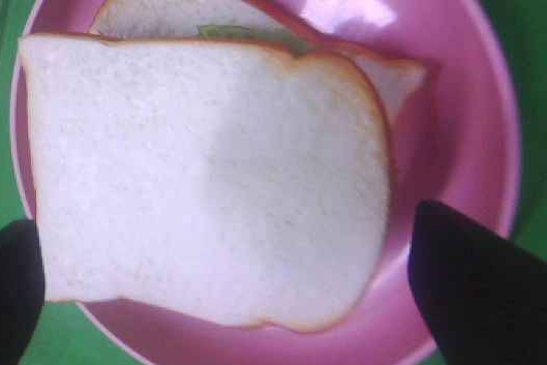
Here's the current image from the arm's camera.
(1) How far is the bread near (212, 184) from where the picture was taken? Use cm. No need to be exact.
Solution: Around 18 centimeters.
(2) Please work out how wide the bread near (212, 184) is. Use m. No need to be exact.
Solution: Approximately 0.13 meters.
